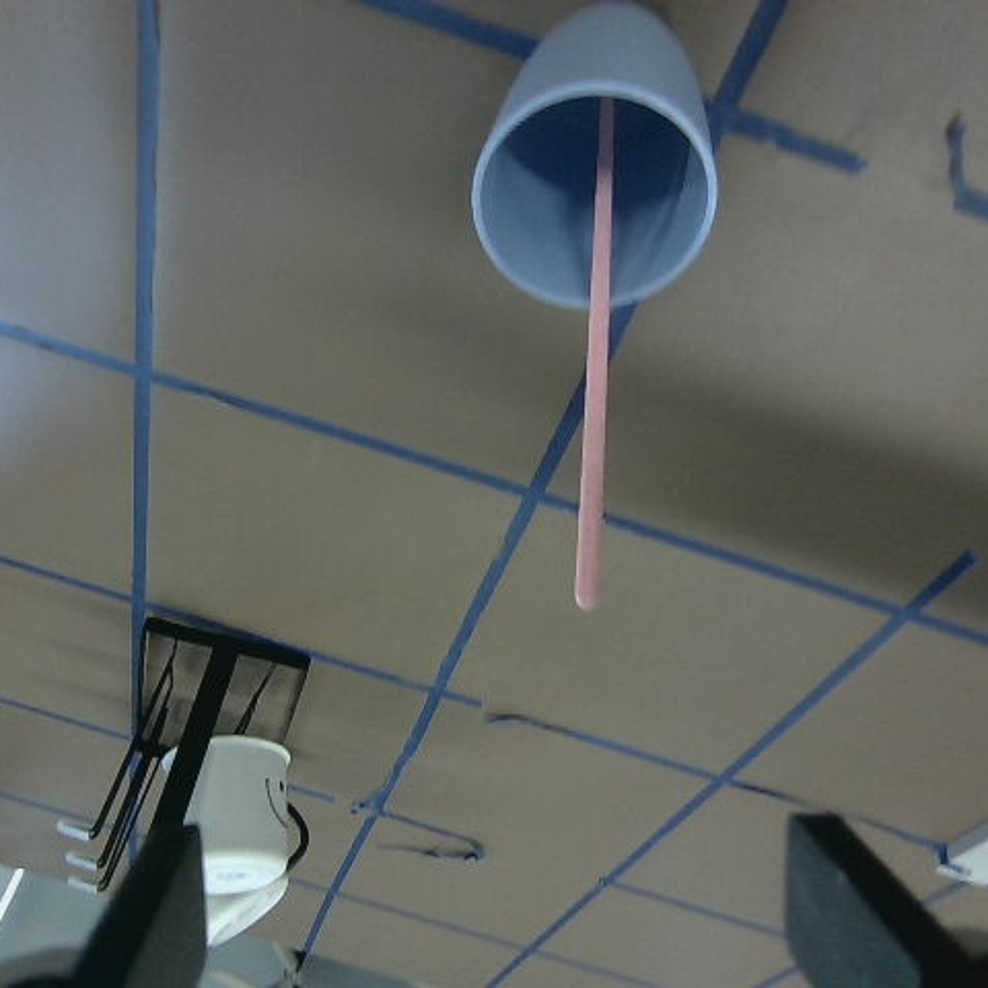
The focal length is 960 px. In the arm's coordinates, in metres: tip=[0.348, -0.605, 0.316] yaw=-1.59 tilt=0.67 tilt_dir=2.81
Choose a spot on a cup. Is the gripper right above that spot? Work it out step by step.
Cup: pixel (597, 178)
Going straight down, the gripper lands at: (606, 190)
Offset right in the picture: about -0.004 m
Offset up in the picture: about 0.001 m
Picture right, in the arm's axes = (cos(yaw), sin(yaw)) = (cos(-1.59), sin(-1.59)) = (-0.019, -1.000)
Picture up, in the arm's axes = (-sin(yaw), cos(yaw)) = (1.000, -0.019)
Move = offset right * picture right + offset up * picture up = -0.004 * (-0.019, -1.000) + 0.001 * (1.000, -0.019) = (0.001, 0.004) m
New position = tip + move = (0.348, -0.605) + (0.001, 0.004) = (0.349, -0.601) m
Length of the move = sqrt(0.001^2 + 0.004^2) = 0.004 m
Lined up (within 0.02 m)? 0.004 < 0.02, so yes
